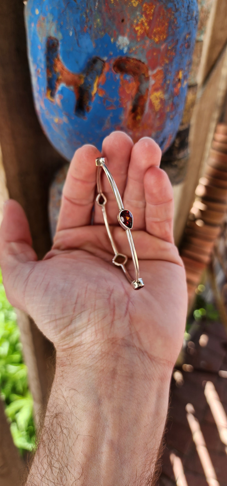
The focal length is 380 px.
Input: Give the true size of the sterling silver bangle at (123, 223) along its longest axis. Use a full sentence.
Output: A ruler laid along the sterling silver bangle at (123, 223) would read about 65 mm.
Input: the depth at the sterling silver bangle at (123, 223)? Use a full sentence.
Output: The sterling silver bangle at (123, 223) has a depth from the camera of 179 mm.
